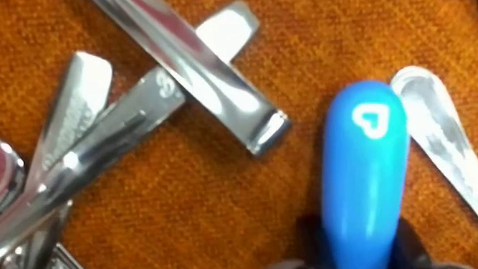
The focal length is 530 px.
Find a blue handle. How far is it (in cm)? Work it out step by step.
Pixel: (365, 155)
Edges: (322, 200), (400, 204)
Size in pixels = sqrt((400 - 322)^2 + (204 - 200)^2) = 78 px
True size: about 2.1 cm
Distance from the camera = focal length * true size / size in pixels = 530 * 2.1 / 78 = 14.3 cm
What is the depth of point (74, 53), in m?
0.16
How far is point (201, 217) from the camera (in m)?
0.17
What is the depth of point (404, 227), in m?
0.16
